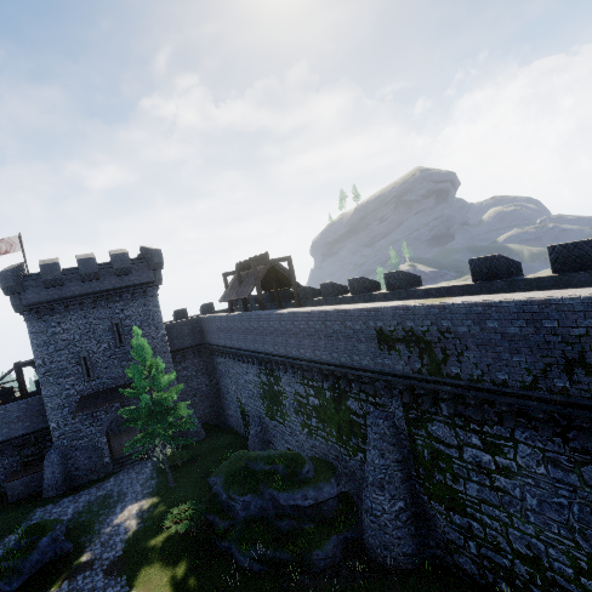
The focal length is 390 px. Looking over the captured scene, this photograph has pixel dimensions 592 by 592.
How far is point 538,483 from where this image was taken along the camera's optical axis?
1157 centimetres

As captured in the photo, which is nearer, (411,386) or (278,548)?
(411,386)

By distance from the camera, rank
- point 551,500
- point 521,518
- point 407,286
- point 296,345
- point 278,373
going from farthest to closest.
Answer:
point 278,373
point 296,345
point 407,286
point 521,518
point 551,500

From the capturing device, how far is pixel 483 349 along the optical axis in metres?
11.6

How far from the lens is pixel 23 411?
3002 cm

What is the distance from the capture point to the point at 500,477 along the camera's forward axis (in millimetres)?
12582

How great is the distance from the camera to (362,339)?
53.2ft

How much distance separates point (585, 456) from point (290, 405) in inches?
643

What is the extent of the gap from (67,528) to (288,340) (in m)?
17.7

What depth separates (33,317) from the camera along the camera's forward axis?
2819 cm

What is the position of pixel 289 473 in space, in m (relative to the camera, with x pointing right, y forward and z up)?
(-0.38, 18.65, -8.52)

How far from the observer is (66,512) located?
80.6 feet

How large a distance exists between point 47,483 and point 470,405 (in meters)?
29.9

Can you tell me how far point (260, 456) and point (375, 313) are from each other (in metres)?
10.7

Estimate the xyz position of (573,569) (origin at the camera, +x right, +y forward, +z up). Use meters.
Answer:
(7.56, 11.24, -7.52)

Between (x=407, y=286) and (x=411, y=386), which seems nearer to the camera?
(x=411, y=386)

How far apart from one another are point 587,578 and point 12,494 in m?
34.4

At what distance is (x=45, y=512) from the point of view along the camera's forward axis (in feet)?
81.7

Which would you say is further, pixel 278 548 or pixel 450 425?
pixel 278 548

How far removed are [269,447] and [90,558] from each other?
13048mm

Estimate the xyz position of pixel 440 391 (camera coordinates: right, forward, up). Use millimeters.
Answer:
(4815, 13402, -3208)

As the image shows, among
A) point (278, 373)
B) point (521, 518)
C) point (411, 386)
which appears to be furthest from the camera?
point (278, 373)

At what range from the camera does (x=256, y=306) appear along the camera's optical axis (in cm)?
3444
